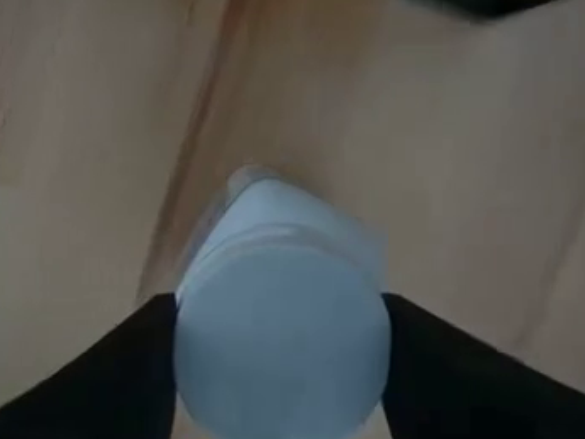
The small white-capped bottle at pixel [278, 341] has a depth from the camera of 0.094m.
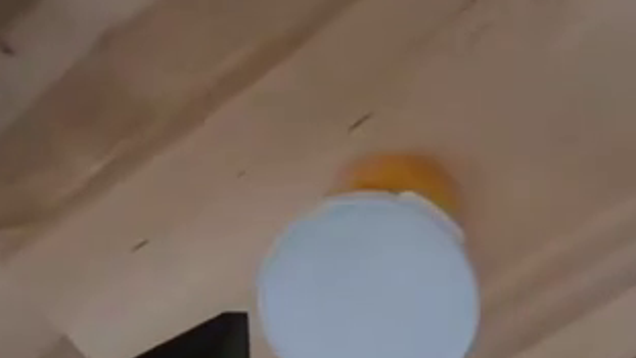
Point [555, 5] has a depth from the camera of 0.172m.
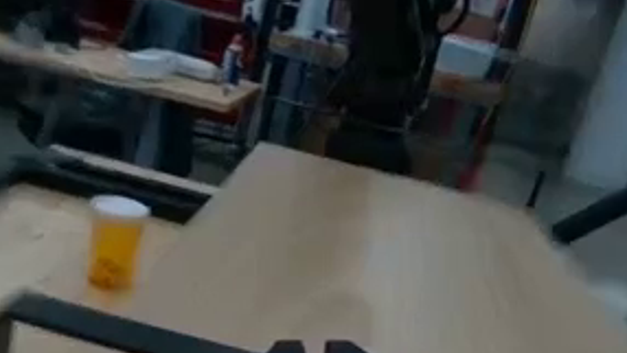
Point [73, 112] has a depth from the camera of 2.663m.
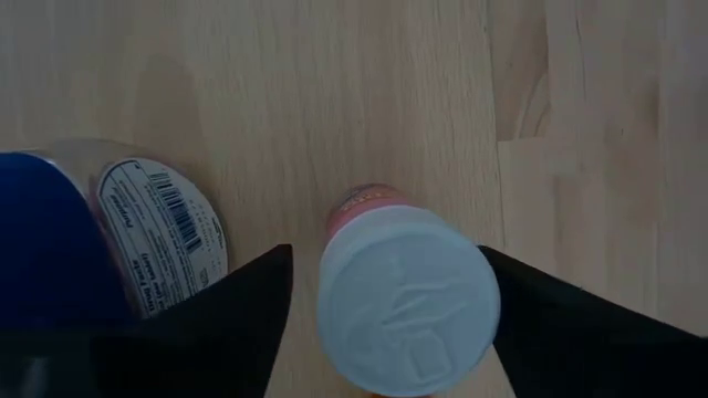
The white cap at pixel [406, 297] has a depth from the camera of 0.067m.
